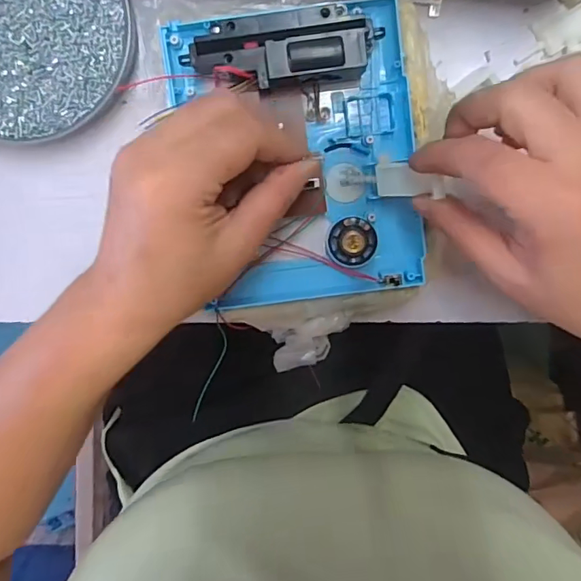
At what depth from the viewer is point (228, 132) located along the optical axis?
198 mm

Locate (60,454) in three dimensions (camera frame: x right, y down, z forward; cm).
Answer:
(-12.4, 8.4, 28.2)

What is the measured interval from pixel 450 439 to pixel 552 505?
0.619 metres

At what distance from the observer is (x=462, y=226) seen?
0.748 ft

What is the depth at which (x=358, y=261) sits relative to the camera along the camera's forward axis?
0.936 feet

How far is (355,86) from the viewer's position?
0.263m

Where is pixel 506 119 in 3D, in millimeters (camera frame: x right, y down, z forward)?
(92, -75, 194)

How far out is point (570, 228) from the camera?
183 millimetres

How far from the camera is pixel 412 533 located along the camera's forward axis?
239 mm

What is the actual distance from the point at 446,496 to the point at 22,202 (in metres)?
0.320

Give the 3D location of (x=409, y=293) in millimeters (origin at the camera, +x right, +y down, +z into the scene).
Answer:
(73, -2, 294)

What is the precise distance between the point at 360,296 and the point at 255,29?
163 mm

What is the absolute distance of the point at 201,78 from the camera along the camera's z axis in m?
0.262

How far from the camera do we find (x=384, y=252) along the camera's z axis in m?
0.284

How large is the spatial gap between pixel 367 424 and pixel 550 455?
70.4 centimetres

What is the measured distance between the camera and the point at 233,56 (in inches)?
9.36

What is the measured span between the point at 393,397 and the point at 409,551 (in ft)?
0.537
